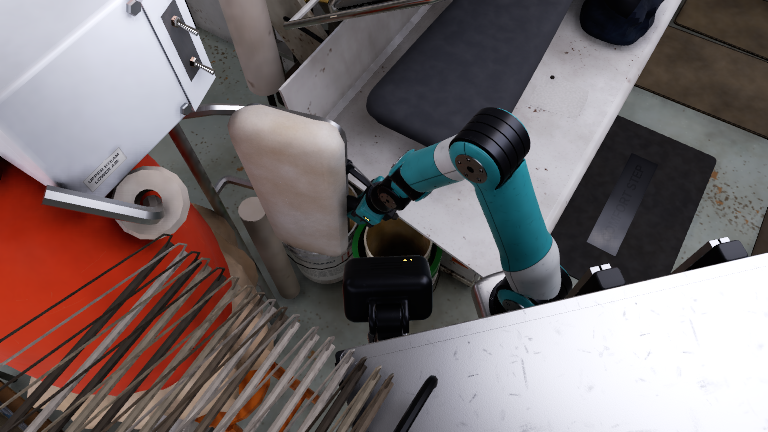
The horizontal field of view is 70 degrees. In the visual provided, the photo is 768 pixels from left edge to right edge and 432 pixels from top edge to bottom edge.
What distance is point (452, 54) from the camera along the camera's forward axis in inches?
62.43

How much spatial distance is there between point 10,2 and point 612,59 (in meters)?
1.729

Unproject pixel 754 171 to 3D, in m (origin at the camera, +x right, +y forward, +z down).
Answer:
(1.722, 2.558, -0.207)

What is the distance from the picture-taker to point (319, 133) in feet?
3.240

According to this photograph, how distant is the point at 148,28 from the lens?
738 millimetres

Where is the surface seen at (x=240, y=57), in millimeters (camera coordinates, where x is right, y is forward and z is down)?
(-431, 1655, -477)

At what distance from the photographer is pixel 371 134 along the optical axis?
67.94 inches

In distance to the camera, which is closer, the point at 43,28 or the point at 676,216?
the point at 43,28

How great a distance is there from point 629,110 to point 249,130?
2.295 m

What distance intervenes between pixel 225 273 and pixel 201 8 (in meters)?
2.167

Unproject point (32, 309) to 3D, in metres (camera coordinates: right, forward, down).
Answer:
(-0.510, 0.798, 0.136)

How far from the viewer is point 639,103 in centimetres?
275.6

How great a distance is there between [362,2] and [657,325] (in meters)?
0.912

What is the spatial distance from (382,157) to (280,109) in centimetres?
67.5

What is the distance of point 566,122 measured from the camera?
1.738 m

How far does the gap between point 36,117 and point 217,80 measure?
2.328 m

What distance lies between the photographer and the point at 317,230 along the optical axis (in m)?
1.290

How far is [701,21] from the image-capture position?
3.005 metres

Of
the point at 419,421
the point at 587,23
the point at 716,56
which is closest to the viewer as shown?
the point at 419,421

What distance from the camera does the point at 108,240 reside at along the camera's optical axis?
0.832 m

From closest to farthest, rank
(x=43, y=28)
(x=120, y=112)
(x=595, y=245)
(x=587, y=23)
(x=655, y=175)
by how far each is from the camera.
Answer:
(x=43, y=28), (x=120, y=112), (x=587, y=23), (x=595, y=245), (x=655, y=175)

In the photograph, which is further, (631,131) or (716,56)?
(716,56)
